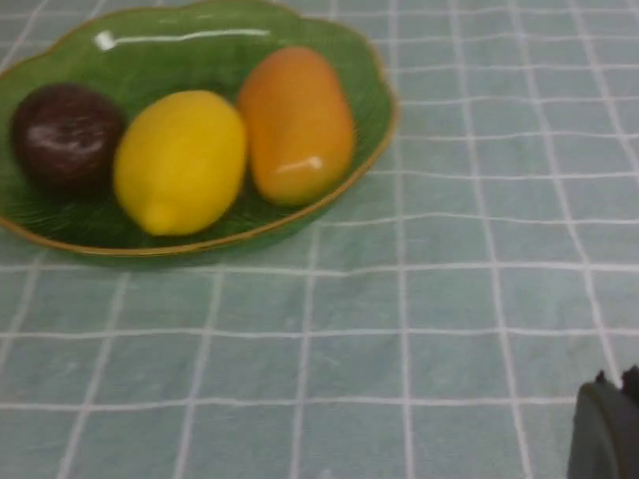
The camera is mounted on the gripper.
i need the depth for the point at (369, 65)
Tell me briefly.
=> The distance between the lens and the point at (369, 65) is 45.1 cm.
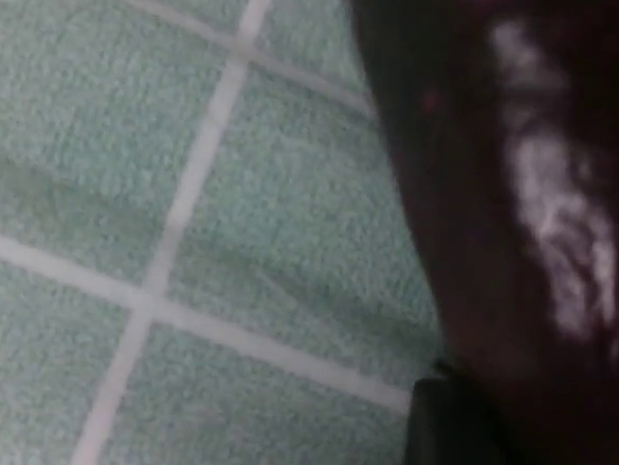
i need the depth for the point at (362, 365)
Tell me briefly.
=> The distance between the lens and the point at (362, 365) is 12.7 cm.
